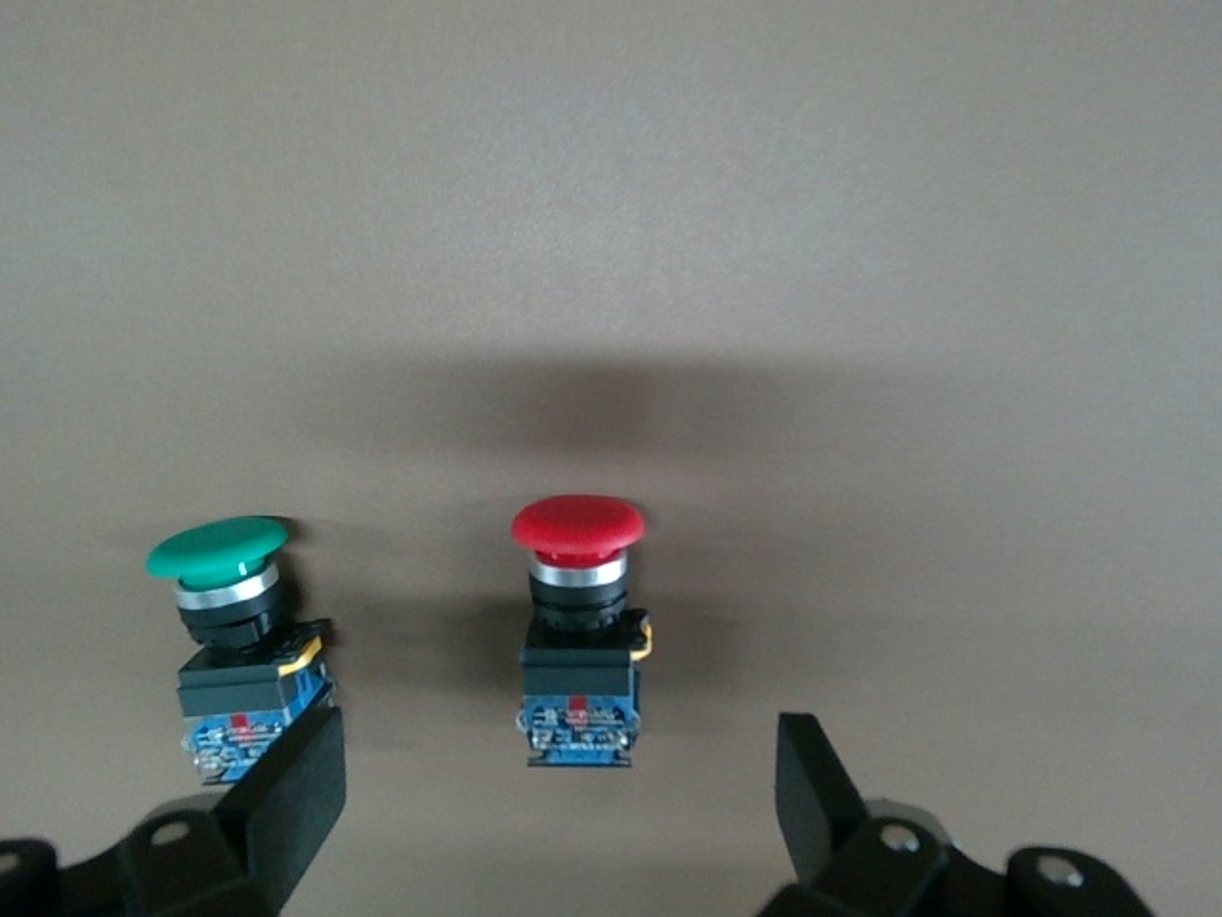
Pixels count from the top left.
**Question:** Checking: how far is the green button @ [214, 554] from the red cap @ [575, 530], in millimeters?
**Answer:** 105 millimeters.

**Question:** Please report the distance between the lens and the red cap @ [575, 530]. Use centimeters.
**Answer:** 21.2 centimeters.

